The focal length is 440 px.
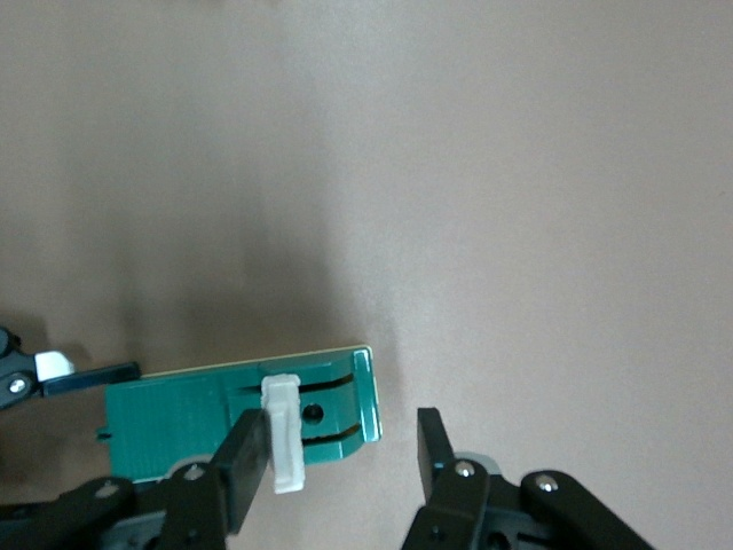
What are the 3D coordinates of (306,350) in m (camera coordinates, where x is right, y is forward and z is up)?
(-0.033, 0.229, -0.038)

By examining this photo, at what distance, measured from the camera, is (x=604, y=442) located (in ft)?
0.80

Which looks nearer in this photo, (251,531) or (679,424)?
(251,531)

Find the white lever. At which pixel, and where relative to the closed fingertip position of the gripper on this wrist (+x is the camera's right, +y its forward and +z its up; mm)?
(283, 442), offset (-18, -14, 3)

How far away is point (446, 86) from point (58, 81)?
20.3 centimetres

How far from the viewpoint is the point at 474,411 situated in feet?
0.78

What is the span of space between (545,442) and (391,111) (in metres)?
0.20

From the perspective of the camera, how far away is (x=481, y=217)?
243 millimetres

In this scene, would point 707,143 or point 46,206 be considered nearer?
point 46,206

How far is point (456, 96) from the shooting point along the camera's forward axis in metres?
0.25

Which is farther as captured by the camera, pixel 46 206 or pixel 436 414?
pixel 46 206

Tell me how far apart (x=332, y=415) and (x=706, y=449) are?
0.22 meters

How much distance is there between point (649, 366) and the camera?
24.8 centimetres

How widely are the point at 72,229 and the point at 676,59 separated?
1.152 feet

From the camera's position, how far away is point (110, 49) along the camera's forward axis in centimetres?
22.8

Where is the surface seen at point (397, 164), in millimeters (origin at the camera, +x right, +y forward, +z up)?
(15, 240, 61)

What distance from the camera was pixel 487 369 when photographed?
0.24m

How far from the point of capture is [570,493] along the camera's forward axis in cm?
10.4
